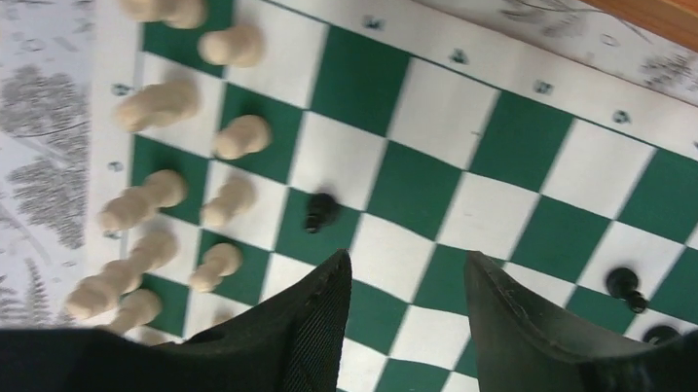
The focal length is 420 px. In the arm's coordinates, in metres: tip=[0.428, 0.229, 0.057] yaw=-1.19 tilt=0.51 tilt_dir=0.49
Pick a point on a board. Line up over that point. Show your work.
Board: pixel (432, 114)
Where the gripper would land: (416, 207)
Gap right in the image ~ 0.007 m
Gap up in the image ~ 0.042 m
Image right, in the arm's axes = (cos(yaw), sin(yaw)) = (cos(-1.19), sin(-1.19)) = (0.372, -0.928)
Image up, in the arm's axes = (-sin(yaw), cos(yaw)) = (0.928, 0.372)
Move = gap right * image right + gap up * image up = 0.007 * (0.372, -0.928) + 0.042 * (0.928, 0.372) = (0.042, 0.009) m
Target = tip + move = (0.428, 0.229) + (0.042, 0.009) = (0.470, 0.238) m
Length of the move = sqrt(0.042**2 + 0.009**2) = 0.043 m
Lined up to begin with (within 0.02 m)? 0.043 >= 0.02, so no
